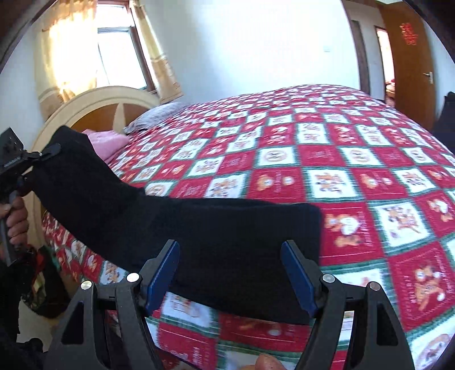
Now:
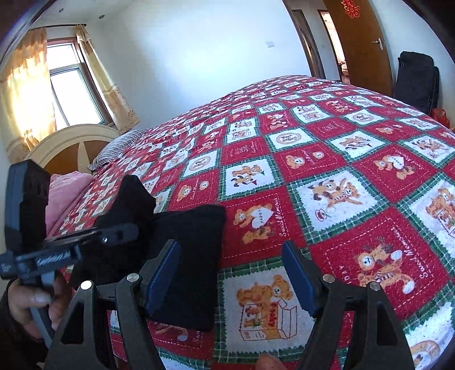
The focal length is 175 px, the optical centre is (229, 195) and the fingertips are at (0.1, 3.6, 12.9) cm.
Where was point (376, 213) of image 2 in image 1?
[427, 242]
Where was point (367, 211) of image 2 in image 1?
[423, 239]
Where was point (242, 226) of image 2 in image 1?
[335, 231]
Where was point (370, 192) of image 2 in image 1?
[425, 225]
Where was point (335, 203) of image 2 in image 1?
[403, 227]
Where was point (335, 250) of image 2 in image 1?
[402, 263]
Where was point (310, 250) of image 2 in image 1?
[388, 260]
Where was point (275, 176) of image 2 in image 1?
[356, 191]
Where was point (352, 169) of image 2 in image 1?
[413, 202]
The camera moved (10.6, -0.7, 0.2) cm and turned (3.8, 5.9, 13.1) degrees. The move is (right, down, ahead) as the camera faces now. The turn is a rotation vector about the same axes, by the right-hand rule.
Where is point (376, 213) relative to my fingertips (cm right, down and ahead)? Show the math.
In image 1: (427, 242)
Lens distortion: too large to triangulate
Depth ≈ 12.1 cm
Right of the camera ≈ 13.8 cm
Down from the camera ≈ 1.7 cm
From the fingertips = (right, down, depth) - fingertips = (13.8, 1.7, 12.1) - (0.1, 3.6, 12.9) = (13.7, -1.9, -0.8) cm
If I closed now, would that point be between the fingertips? no
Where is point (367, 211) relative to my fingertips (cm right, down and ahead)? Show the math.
In image 1: (423, 239)
Lens distortion: too large to triangulate
Depth ≈ 12.8 cm
Right of the camera ≈ 13.2 cm
Down from the camera ≈ 1.5 cm
From the fingertips = (right, down, depth) - fingertips = (13.2, 1.5, 12.8) - (0.1, 3.6, 12.9) = (13.1, -2.1, -0.1) cm
If I closed now, would that point be between the fingertips? no
